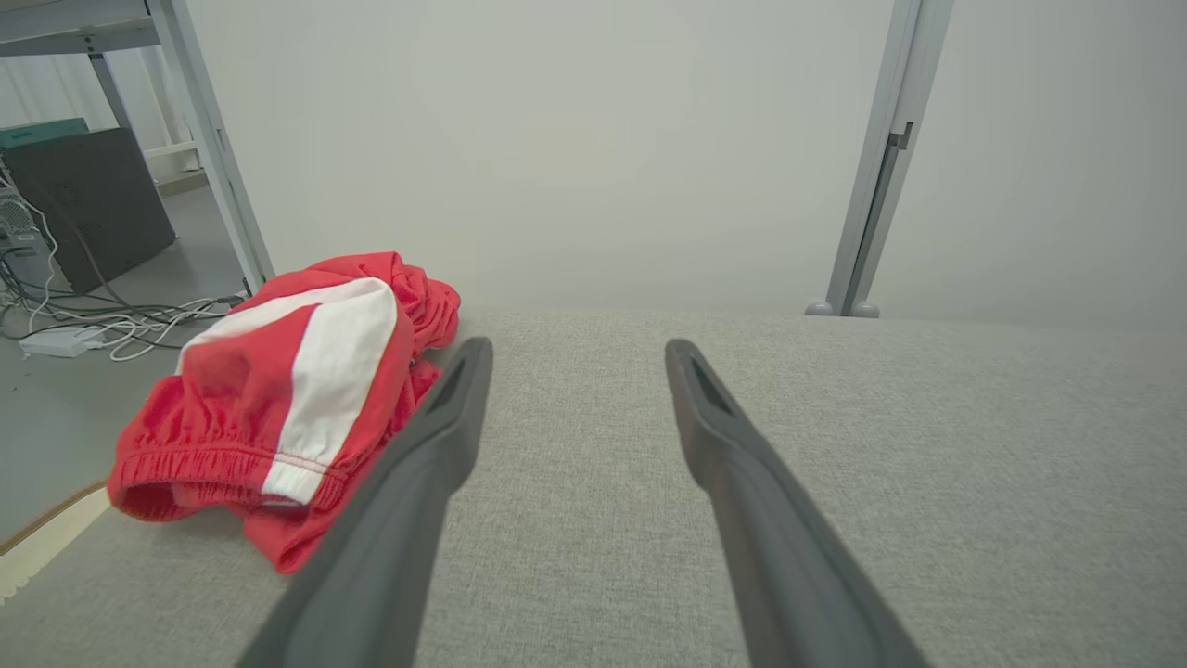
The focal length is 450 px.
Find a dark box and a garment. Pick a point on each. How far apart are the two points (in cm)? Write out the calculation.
Dark box: pixel (89, 205), depth ≈ 137.2 cm
Garment: pixel (287, 390), depth ≈ 19.1 cm
Gap across the image ≈ 154.5 cm
Depth gap = 137.2 − 19.1 = 118.1 cm
Total distance = √(gap across the image² + depth gap²) = √(154.5² + 118.1²) = 194.5 cm
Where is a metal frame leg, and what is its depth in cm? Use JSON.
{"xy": [210, 139], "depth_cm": 72.6}
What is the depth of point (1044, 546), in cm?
19.8
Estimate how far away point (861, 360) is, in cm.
34.0
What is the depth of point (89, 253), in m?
1.375
